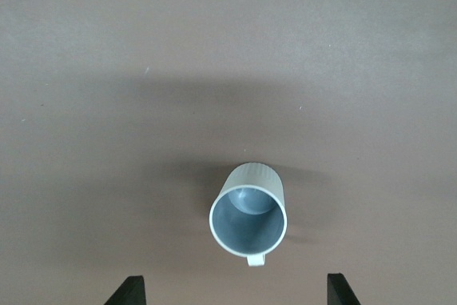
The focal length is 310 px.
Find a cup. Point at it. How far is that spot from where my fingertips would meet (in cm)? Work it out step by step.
Where the fingertips would meet: pixel (237, 278), depth ≈ 16.4 cm
Cup: pixel (248, 213), depth ≈ 42.7 cm
Ahead = object depth - fingertip depth = 42.7 - 16.4 = 26.3 cm
Right of the fingertips ≈ -0.2 cm
Down from the fingertips ≈ 0.5 cm
Total distance = √(ahead² + right² + down²) = √(26.3² + (-0.2)² + 0.5²) = 26.3 cm
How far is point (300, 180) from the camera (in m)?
0.410
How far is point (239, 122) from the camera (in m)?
0.392
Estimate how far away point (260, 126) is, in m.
0.392
